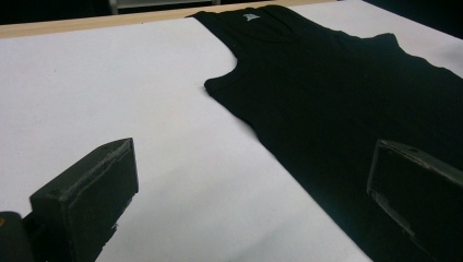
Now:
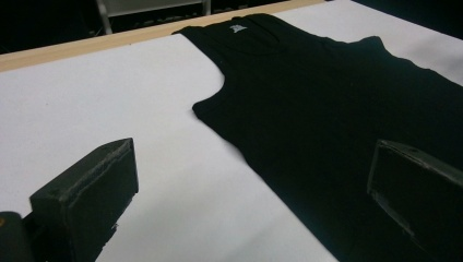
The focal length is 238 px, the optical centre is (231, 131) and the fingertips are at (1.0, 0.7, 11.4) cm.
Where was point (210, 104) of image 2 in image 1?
[222, 83]
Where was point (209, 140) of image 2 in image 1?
[220, 116]
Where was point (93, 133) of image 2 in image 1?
[101, 101]
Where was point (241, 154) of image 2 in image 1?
[254, 132]
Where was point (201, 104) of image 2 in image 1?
[213, 81]
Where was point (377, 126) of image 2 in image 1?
[390, 115]
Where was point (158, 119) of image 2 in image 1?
[169, 93]
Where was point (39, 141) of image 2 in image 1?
[46, 105]
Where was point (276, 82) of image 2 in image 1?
[289, 68]
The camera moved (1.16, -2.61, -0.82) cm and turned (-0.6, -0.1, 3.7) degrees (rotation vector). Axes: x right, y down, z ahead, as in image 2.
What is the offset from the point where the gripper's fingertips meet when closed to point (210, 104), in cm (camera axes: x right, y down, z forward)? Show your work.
Match in image 1: (222, 83)
Lens distortion: small
With the camera's turn undone = (222, 83) rotated by (0.6, 0.1, -3.7) degrees = (219, 81)
Parallax in y = 81 - 104 = -23 px
Pixels from centre = 81 - 131 = -50 px
Depth = (focal length * move down - pixels from centre * move ahead) / parallax = (238 * (-2.61) - (-50) * (-0.82)) / (-23) = (-621.18 - 41) / (-23) = -662.18 / (-23) = 28.8 cm
Right of the camera = (x - centre x) * depth / focal length = (210 - 231) * 28.8 / 238 = -2.5 cm
Down from the camera = (y - centre y) * depth / focal length = (104 - 131) * 28.8 / 238 = -3.3 cm
From the fingertips = (right, down, depth) - fingertips = (-2.5, -3.3, 28.8) - (1.0, 0.7, 11.4) = (-3.5, -4.0, 17.4) cm
Would closing now pinch that exact spot? no
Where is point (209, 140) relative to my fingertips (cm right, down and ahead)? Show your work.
Match in image 1: (220, 116)
Lens distortion: small
With the camera's turn undone = (220, 116) rotated by (0.6, 0.1, -3.7) degrees = (219, 114)
Parallax in y = 114 - 140 = -26 px
Pixels from centre = 114 - 131 = -17 px
Depth = (focal length * move down - pixels from centre * move ahead) / parallax = (238 * (-2.61) - (-17) * (-0.82)) / (-26) = (-621.18 - 13.94) / (-26) = -635.12 / (-26) = 24.4 cm
Right of the camera = (x - centre x) * depth / focal length = (209 - 231) * 24.4 / 238 = -2.3 cm
Down from the camera = (y - centre y) * depth / focal length = (140 - 131) * 24.4 / 238 = 0.9 cm
From the fingertips = (right, down, depth) - fingertips = (-2.3, 0.9, 24.4) - (1.0, 0.7, 11.4) = (-3.3, 0.2, 13.0) cm
Would closing now pinch that exact spot? no
